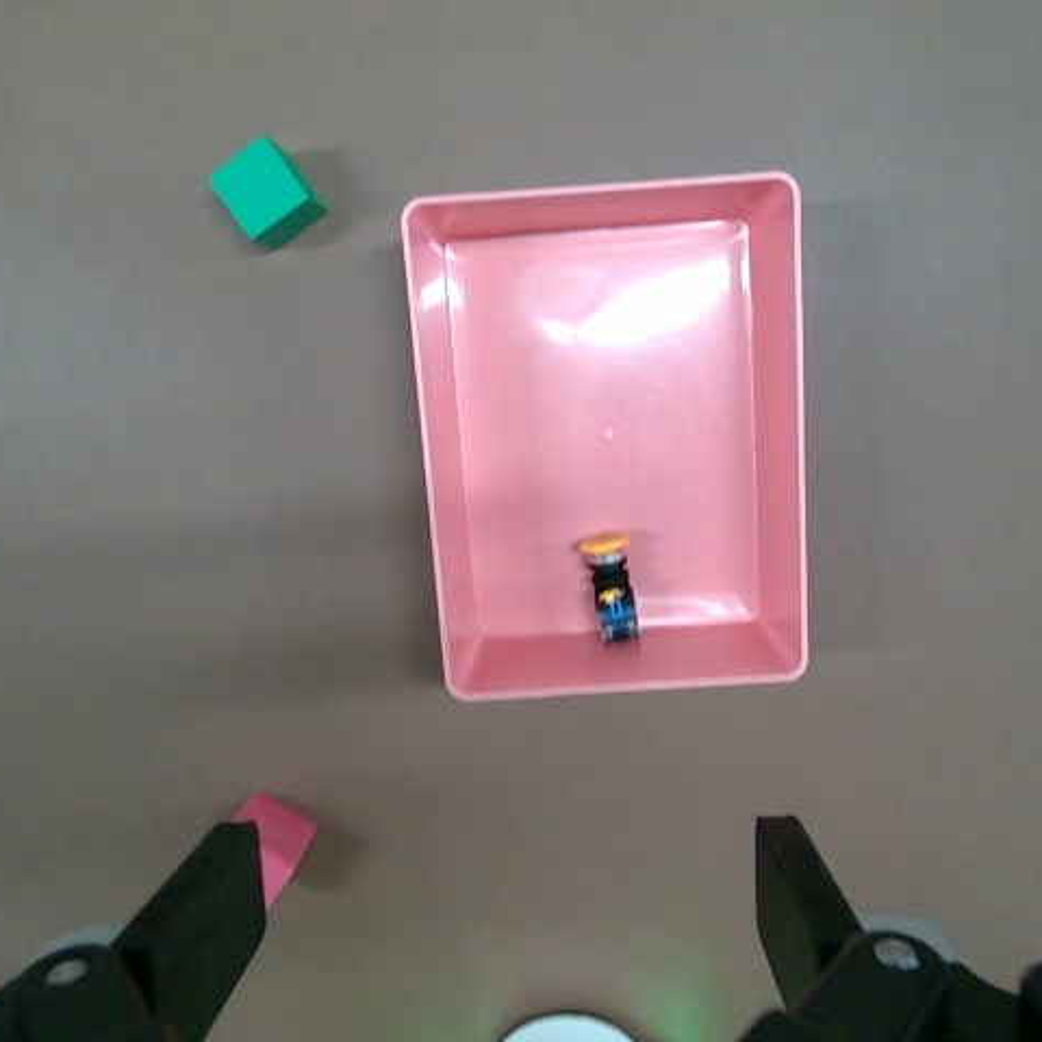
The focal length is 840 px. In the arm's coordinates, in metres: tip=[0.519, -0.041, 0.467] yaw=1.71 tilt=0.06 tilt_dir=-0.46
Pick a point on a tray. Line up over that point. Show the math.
Tray: at (791, 437)
Where the gripper would land: (567, 496)
Error right in the picture ≈ 0.148 m
Error up in the picture ≈ 0.049 m
Picture right, in the arm's axes = (cos(yaw), sin(yaw)) = (cos(1.71), sin(1.71)) = (-0.139, 0.990)
Picture up, in the arm's axes = (-sin(yaw), cos(yaw)) = (-0.990, -0.139)
Move = error right × picture right + error up × picture up = 0.148 × (-0.139, 0.990) + 0.049 × (-0.990, -0.139) = (-0.069, 0.140) m
Goal = tip + move = (0.519, -0.041) + (-0.069, 0.140) = (0.450, 0.099) m
Distance to move = √((-0.069)² + 0.140²) = 0.156 m
Lined up already (within 0.02 m)? 0.156 ≥ 0.02, so no
